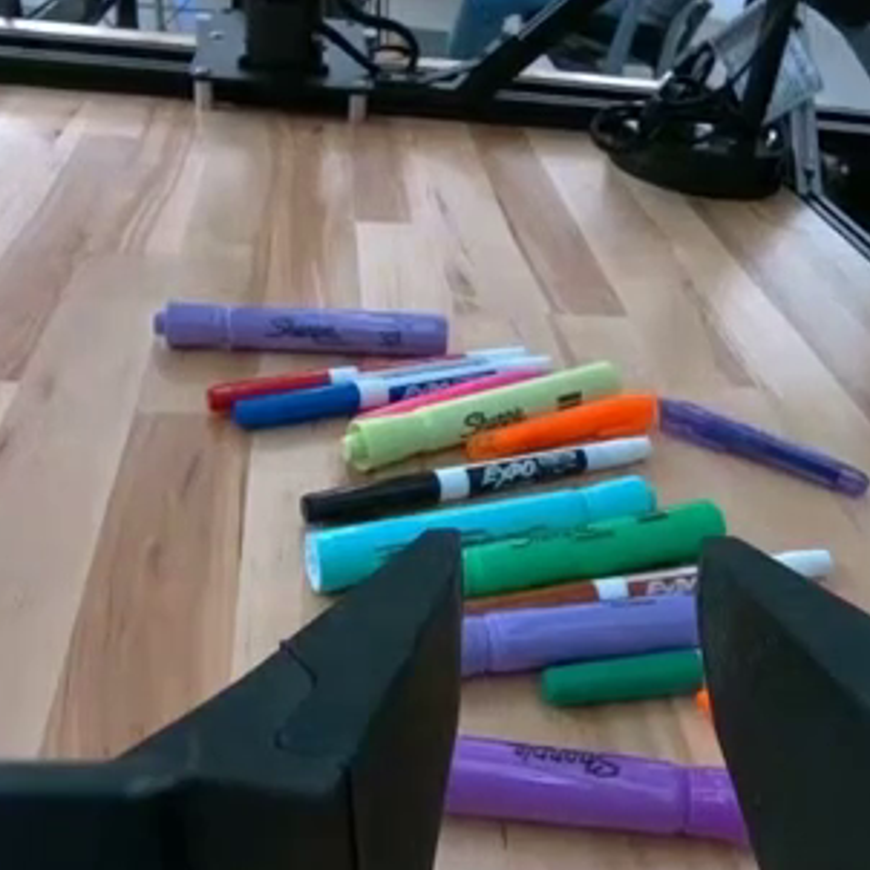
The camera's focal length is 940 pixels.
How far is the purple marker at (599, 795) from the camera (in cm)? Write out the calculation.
True span ~ 1.8 cm
Opposite edges: (596, 827), (604, 752)
Apparent span = sqrt((604 - 596)**2 + (827 - 752)**2) = 75 px
Distance = focal length * true span / apparent span = 940 * 1.8 / 75 = 22.6 cm
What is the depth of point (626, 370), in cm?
43.4
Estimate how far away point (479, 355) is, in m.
0.41
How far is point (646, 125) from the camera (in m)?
0.69
